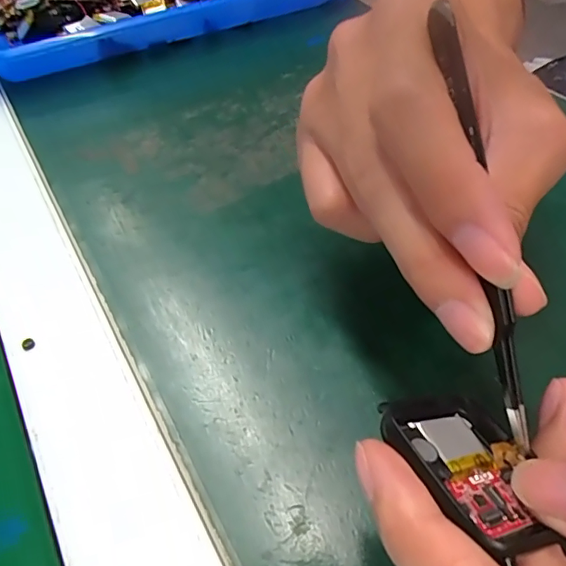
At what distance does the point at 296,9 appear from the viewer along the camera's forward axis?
40.9cm

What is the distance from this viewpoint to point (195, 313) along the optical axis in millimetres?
217

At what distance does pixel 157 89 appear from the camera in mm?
345

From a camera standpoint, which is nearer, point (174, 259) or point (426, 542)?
point (426, 542)

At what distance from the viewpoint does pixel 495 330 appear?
0.127 m

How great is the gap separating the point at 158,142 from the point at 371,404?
0.206 meters

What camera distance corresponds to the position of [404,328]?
0.664ft

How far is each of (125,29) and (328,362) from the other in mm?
291

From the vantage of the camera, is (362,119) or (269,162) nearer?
(362,119)

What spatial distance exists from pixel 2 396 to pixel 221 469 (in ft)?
0.324

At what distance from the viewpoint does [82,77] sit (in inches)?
14.54

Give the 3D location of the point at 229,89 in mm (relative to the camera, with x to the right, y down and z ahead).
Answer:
(-36, -131, 336)

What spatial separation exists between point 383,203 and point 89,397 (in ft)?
0.444

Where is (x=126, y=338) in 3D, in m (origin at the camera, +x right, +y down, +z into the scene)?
(-0.064, 0.023, 0.210)

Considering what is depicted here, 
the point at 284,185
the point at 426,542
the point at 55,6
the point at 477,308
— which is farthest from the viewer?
the point at 55,6

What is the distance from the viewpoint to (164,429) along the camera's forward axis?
18.3 centimetres

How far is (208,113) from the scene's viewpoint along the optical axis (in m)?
0.322

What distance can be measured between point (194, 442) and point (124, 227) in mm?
123

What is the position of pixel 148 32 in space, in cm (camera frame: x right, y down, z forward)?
(-9.8, -18.3, 36.3)

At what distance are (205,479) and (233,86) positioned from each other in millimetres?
263

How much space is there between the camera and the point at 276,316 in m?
0.213

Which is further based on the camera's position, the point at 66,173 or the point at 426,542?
the point at 66,173

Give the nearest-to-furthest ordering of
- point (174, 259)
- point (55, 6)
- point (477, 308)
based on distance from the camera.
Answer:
1. point (477, 308)
2. point (174, 259)
3. point (55, 6)
